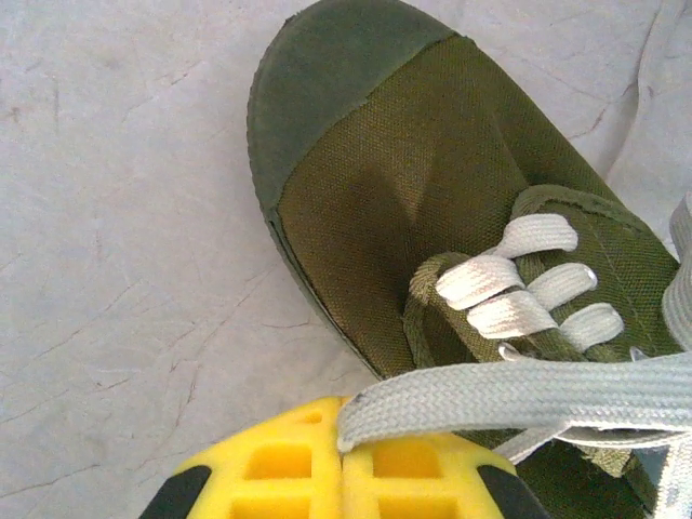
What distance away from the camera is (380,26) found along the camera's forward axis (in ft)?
0.45

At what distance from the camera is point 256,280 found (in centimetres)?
15.6

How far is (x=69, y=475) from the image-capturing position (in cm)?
13.9

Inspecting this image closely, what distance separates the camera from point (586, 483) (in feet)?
0.35

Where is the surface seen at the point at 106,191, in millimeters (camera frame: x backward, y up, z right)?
(-156, 26, -86)

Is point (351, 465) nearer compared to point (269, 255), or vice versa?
point (351, 465)

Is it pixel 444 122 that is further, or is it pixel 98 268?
pixel 98 268

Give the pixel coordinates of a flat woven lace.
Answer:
[519, 395]

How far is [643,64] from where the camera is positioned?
0.19 meters

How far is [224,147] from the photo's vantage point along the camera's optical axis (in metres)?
0.16

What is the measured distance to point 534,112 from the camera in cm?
13.7

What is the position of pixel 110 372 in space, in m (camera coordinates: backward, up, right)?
(-0.146, -0.039, -0.079)

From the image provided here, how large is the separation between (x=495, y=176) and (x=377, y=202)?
3.6 centimetres

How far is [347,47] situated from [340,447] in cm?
11.7

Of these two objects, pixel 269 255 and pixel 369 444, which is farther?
pixel 269 255

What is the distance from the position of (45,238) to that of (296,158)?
0.10 metres

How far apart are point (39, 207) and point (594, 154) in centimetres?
22.0

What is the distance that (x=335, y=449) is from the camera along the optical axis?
0.225 ft
